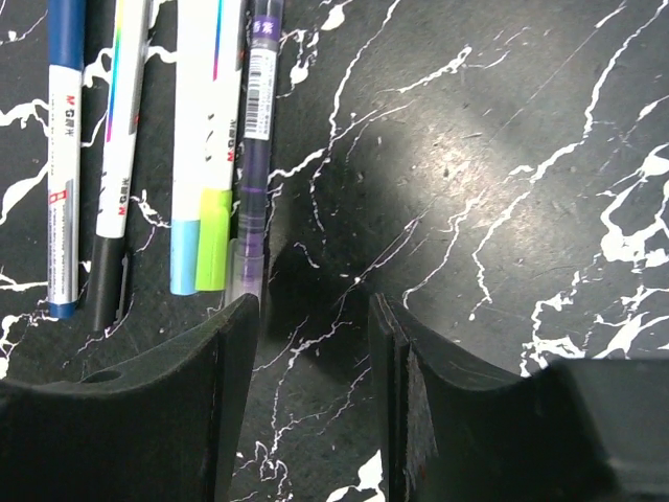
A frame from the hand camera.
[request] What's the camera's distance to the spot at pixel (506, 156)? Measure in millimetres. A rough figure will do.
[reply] about 148 millimeters
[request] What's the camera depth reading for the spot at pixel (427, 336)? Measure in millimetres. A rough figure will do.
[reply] about 99 millimeters
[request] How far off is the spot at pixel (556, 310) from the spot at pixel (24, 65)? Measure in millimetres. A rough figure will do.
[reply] about 227 millimeters
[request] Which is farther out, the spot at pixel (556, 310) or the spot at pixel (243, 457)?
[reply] the spot at pixel (243, 457)
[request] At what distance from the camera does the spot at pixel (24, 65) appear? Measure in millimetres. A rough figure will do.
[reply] about 158 millimeters
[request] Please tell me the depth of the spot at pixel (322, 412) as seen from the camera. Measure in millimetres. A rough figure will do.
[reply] about 179 millimeters
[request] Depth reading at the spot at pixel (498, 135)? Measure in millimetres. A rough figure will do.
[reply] about 146 millimeters
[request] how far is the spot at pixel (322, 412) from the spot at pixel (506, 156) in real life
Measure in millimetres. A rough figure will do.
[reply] about 128 millimeters
